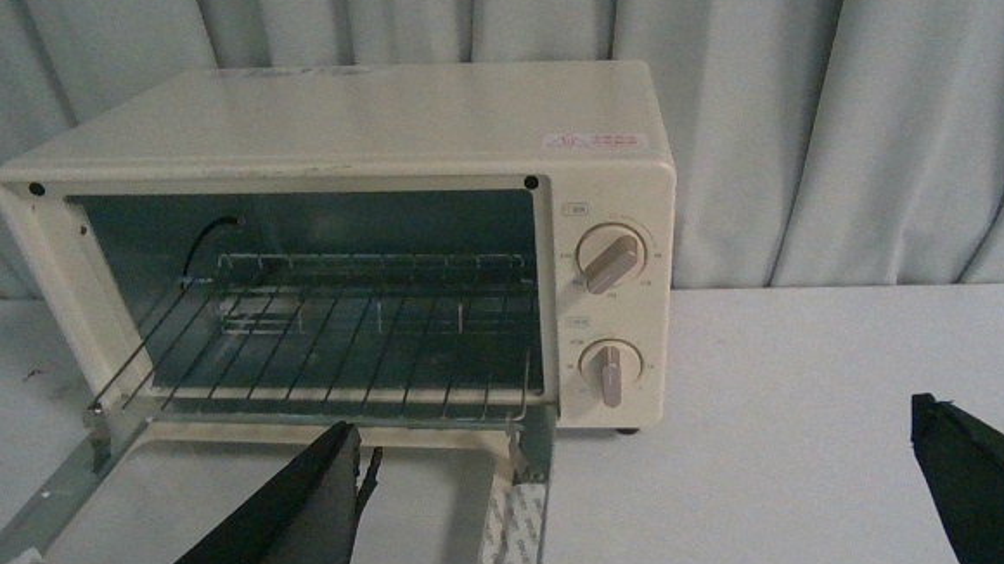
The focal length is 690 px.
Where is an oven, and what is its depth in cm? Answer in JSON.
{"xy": [418, 255], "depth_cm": 51.6}
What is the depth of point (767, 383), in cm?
47.8
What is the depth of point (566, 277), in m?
0.34
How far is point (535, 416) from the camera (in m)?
0.39
